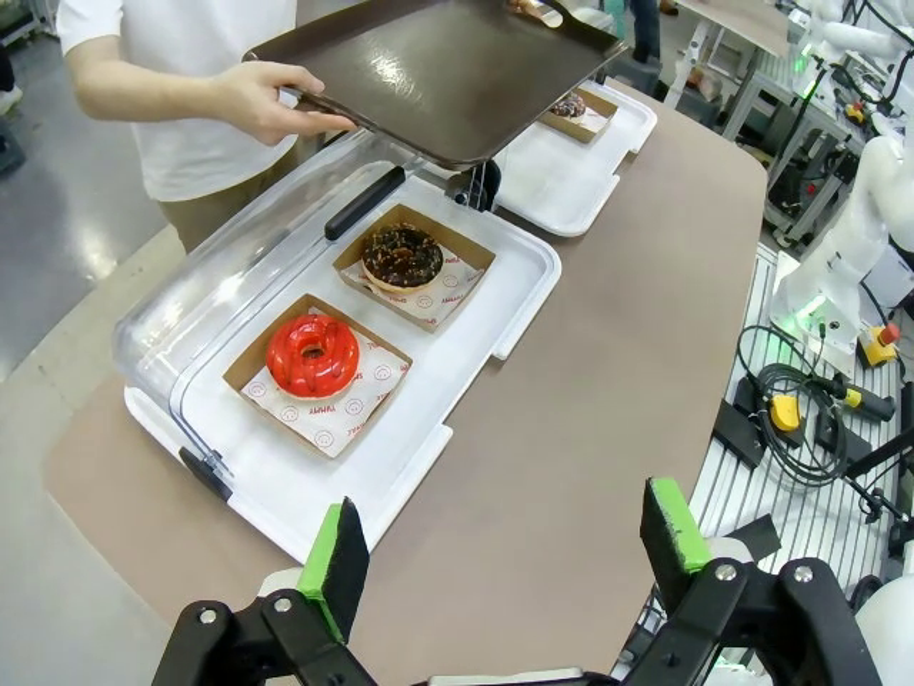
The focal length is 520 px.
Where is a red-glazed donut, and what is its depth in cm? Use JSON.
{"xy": [312, 353], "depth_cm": 49.7}
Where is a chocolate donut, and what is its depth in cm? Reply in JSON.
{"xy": [402, 257], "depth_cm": 57.6}
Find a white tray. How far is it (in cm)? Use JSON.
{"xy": [287, 485], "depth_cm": 45.2}
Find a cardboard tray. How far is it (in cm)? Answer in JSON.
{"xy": [480, 257], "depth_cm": 60.6}
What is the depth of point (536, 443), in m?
0.52
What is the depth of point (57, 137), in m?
1.95
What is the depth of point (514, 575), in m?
0.45
